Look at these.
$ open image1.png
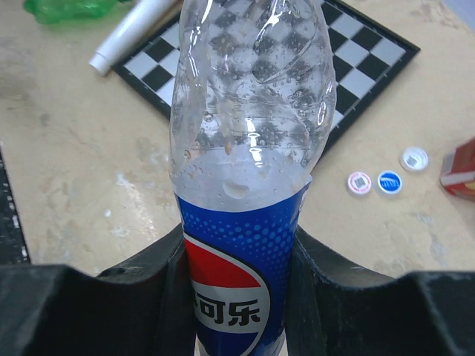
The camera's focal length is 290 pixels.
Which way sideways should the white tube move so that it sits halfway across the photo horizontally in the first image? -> right
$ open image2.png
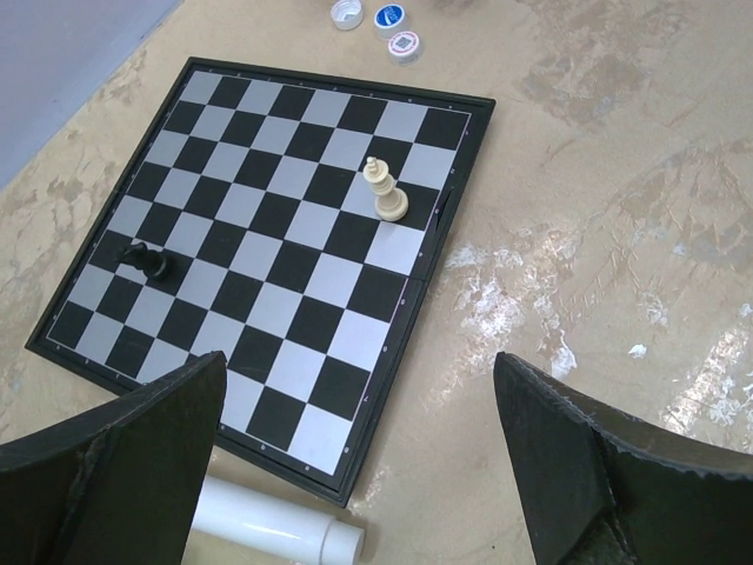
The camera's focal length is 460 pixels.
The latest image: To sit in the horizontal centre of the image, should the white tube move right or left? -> right
